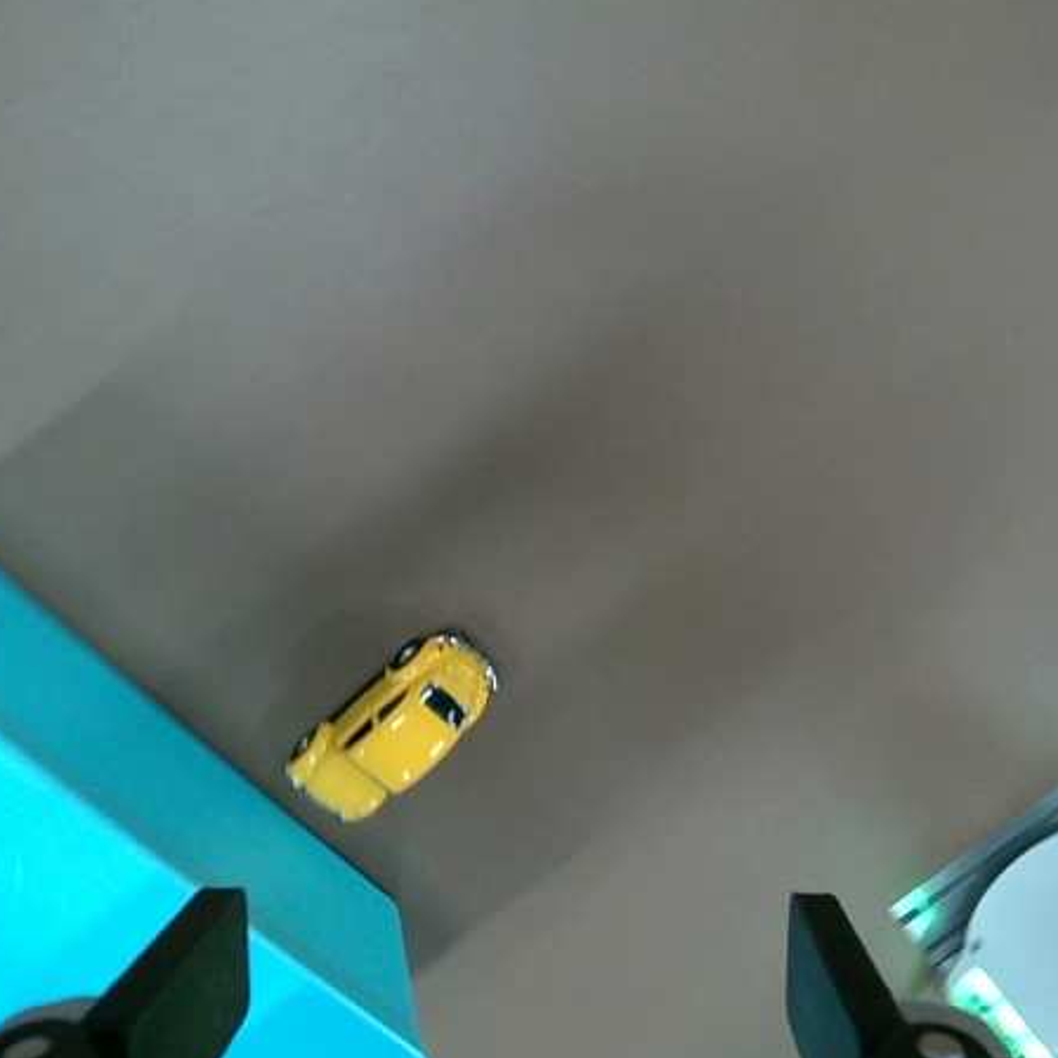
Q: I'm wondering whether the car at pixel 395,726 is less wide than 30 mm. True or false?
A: false
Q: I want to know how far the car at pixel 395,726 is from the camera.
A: It's 426 mm away.
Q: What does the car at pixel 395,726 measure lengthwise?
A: Probably 107 mm.
